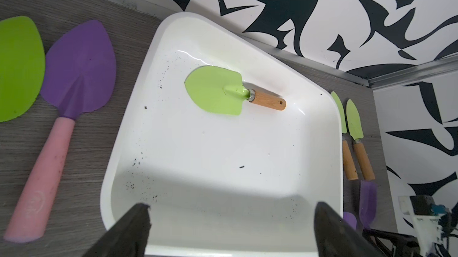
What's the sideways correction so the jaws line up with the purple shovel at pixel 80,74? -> Probably 16.8 cm to the left.
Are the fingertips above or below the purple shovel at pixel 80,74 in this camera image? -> The fingertips appear below the purple shovel at pixel 80,74 in the camera image.
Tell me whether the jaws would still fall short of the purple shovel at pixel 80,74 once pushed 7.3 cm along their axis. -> yes
